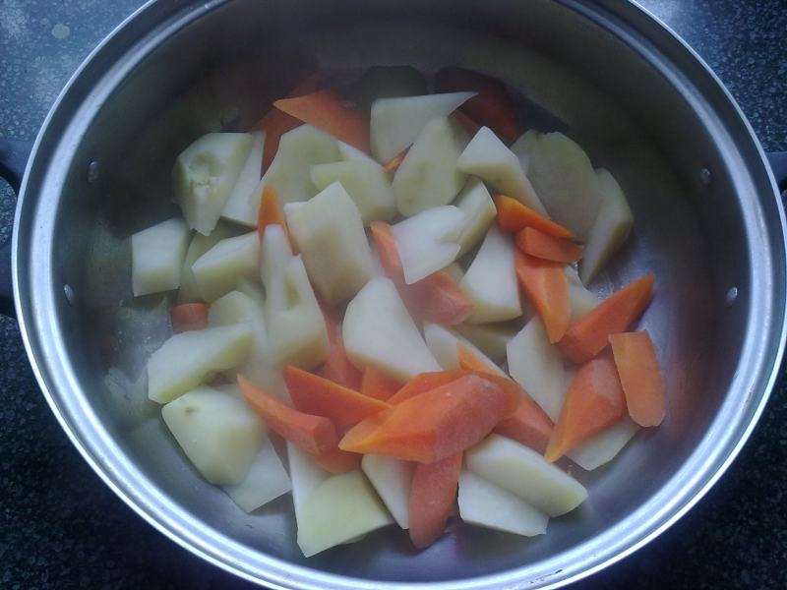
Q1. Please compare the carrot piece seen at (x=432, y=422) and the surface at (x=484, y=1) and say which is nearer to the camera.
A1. carrot piece seen at (x=432, y=422)

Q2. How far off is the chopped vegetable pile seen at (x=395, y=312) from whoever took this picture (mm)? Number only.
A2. 445

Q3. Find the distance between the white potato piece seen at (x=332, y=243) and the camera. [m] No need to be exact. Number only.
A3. 0.45

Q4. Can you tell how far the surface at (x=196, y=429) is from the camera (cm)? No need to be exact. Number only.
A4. 43

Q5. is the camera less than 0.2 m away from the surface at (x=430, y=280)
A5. No.

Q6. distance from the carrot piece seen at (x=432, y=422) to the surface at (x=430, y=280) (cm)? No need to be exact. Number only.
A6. 7

